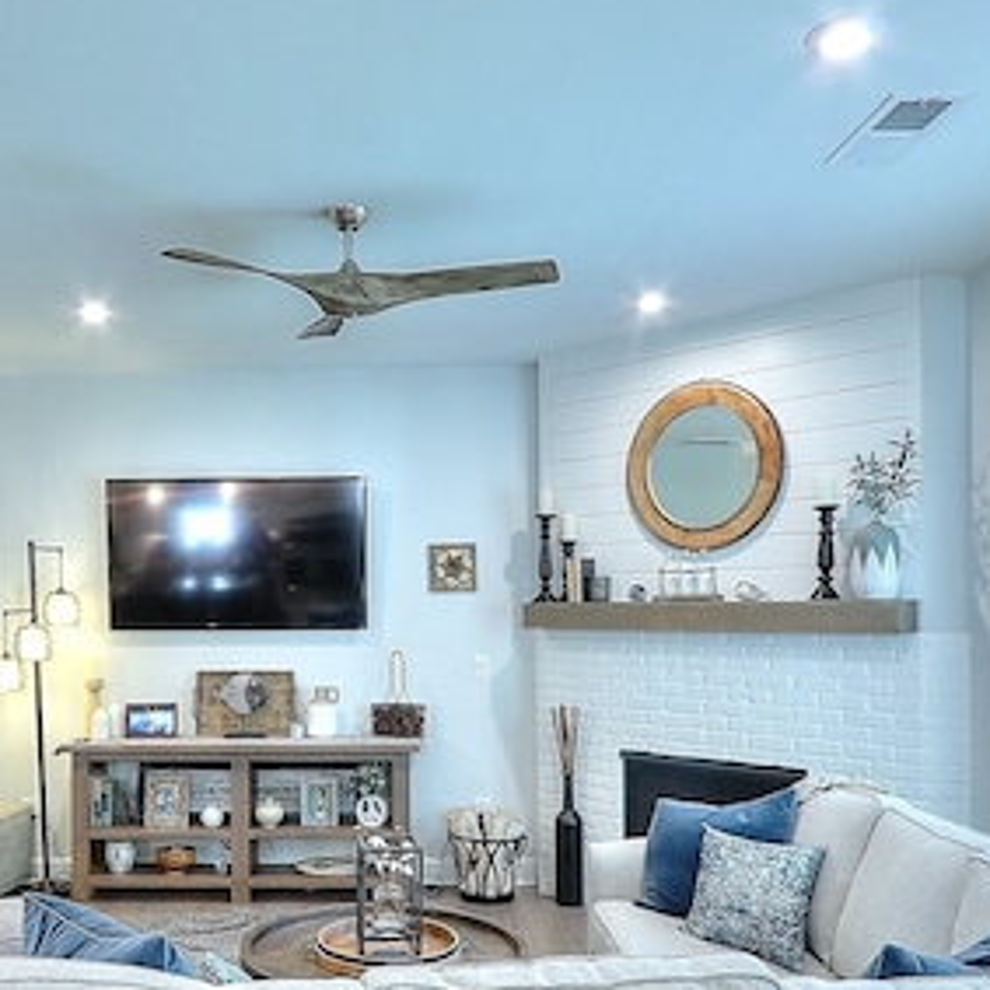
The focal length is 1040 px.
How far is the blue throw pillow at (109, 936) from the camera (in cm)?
191.0
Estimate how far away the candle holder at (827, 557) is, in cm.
421.1
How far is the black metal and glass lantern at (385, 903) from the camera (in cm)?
295.9
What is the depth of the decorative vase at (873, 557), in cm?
406.6
